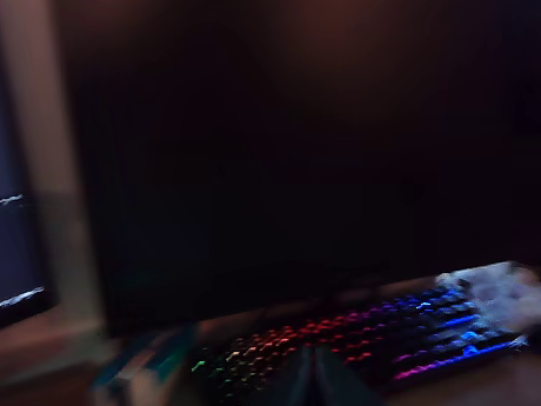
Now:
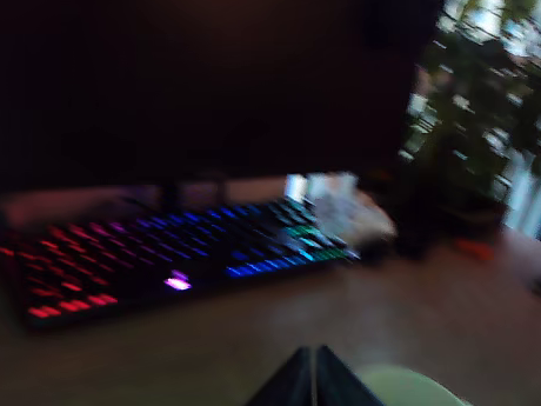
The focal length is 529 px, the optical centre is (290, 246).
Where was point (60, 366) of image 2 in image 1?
out of view
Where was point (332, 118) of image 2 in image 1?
[487, 211]
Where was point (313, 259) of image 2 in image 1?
[478, 351]
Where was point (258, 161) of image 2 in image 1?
[414, 262]
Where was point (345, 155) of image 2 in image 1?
[505, 248]
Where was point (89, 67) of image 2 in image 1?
[264, 208]
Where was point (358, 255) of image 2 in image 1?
[526, 342]
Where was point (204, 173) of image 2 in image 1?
[364, 280]
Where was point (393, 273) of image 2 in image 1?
out of view
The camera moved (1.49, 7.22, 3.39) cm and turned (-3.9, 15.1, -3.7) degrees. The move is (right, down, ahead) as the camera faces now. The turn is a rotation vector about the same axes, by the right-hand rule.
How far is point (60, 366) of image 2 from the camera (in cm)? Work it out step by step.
Same point in image 1: out of view, so can't triangulate
Depth ≈ 42.4 cm
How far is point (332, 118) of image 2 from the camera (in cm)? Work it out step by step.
Same point in image 1: (487, 211)
Lens distortion: small
With the camera's turn undone = (487, 211) rotated by (3.9, -15.1, 3.7) degrees = (343, 185)
Shift in y = 185 - 118 = 67 px
Pixels from centre = 185 - 246 = -61 px
Depth = (focal length * move down - pixels from centre * move ahead) / shift = (529 * 7.22 - (-61) * 3.39) / 67 = (3819.38 - (-206.79)) / 67 = 4026.17 / 67 = 60.1 cm
